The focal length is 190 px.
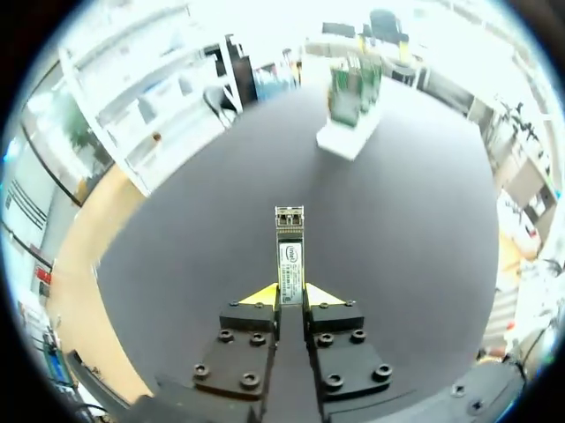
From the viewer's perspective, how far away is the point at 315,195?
28.0 centimetres

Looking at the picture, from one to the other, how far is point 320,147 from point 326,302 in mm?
310

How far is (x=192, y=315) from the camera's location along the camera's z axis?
7.53 inches

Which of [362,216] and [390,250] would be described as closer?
[390,250]

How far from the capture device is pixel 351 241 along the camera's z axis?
23.7 centimetres

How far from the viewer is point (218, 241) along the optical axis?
0.248 meters

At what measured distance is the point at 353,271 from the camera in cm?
21.5

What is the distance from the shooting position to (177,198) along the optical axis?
0.297 meters

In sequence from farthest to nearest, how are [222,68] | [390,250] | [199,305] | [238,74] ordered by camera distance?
[238,74] → [222,68] → [390,250] → [199,305]

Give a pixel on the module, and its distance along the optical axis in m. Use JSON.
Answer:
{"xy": [290, 256], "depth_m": 0.107}

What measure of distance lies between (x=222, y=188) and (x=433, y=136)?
0.531 meters

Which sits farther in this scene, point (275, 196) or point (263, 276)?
point (275, 196)

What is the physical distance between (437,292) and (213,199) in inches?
14.75

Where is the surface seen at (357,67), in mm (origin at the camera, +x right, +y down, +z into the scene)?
(105, -236, 212)

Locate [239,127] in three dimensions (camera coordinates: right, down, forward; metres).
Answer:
(-0.124, -0.213, 0.400)

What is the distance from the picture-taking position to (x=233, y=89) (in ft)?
4.390

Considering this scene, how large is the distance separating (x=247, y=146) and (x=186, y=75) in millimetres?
1275

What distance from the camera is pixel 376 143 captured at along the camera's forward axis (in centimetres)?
34.2
